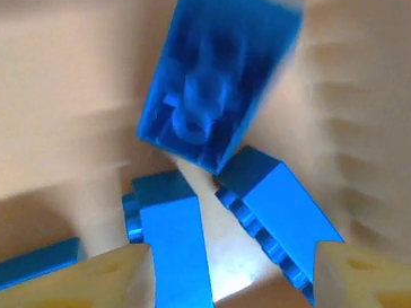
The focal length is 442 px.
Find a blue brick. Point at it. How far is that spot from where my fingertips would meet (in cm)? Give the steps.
Where the fingertips would meet: pixel (234, 262), depth: about 9.4 cm
Blue brick: pixel (220, 81), depth: about 13.1 cm
Ahead = object depth - fingertip depth = 13.1 - 9.4 = 3.7 cm
Right of the fingertips: about -0.3 cm
Down from the fingertips: about -4.0 cm
Distance = sqrt(ahead^2 + right^2 + down^2) = sqrt(3.7^2 + (-0.3)^2 + (-4.0)^2) = 5.5 cm
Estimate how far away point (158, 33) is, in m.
0.16
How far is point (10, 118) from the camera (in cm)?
15.1
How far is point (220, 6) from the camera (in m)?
0.13
